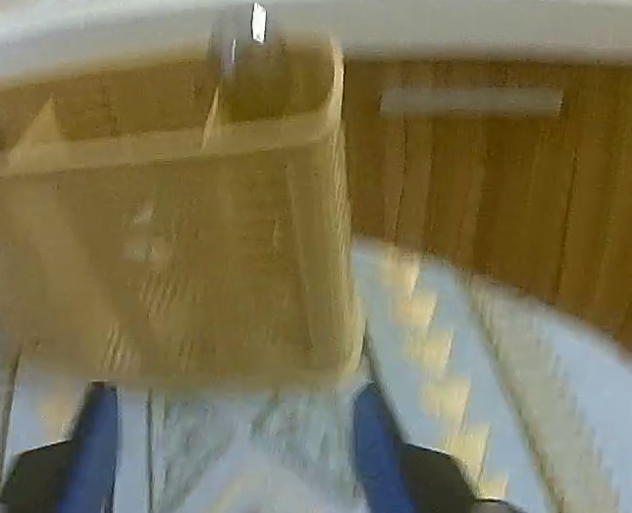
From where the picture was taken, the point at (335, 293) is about 24.4 centimetres away.
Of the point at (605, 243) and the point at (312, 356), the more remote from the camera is the point at (605, 243).
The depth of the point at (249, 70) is 23.3 centimetres.
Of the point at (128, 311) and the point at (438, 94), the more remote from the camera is the point at (438, 94).
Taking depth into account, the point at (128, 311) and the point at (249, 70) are 11.4 centimetres apart.
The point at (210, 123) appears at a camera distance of 23.2 centimetres.
